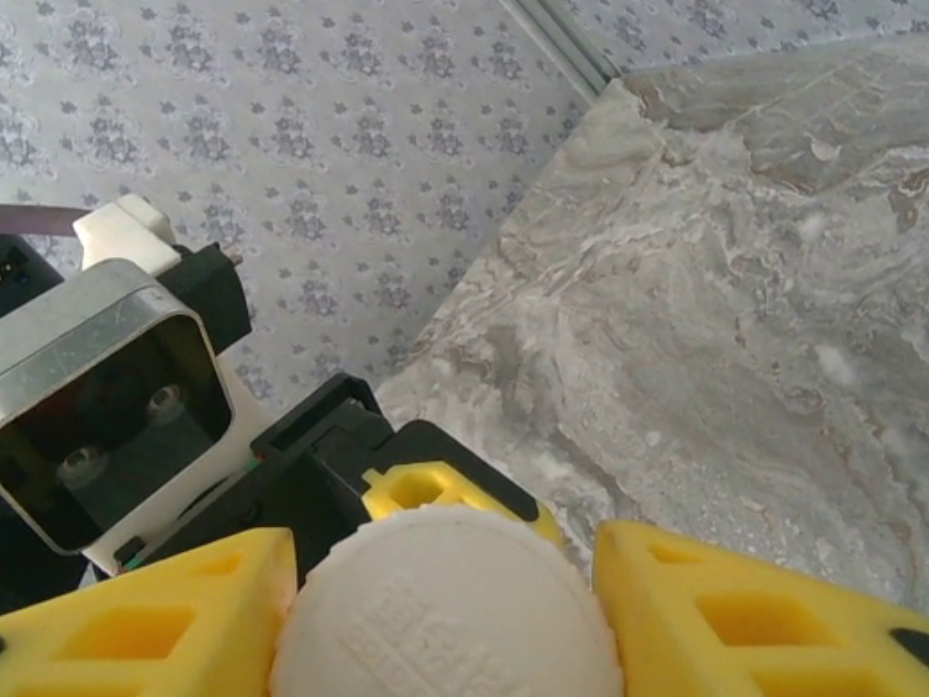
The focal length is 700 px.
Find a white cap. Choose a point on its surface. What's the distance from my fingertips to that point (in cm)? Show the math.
Where the fingertips would meet: pixel (446, 559), depth: about 9.3 cm
White cap: pixel (445, 615), depth: about 8.0 cm
Ahead = object depth - fingertip depth = 8.0 - 9.3 = -1.3 cm
Right of the fingertips: about 0.0 cm
Down from the fingertips: about 0.1 cm
Total distance = sqrt(ahead^2 + right^2 + down^2) = sqrt((-1.3)^2 + 0.0^2 + 0.1^2) = 1.3 cm
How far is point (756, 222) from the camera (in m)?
0.488
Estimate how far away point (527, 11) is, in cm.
79.0
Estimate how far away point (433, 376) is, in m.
0.684
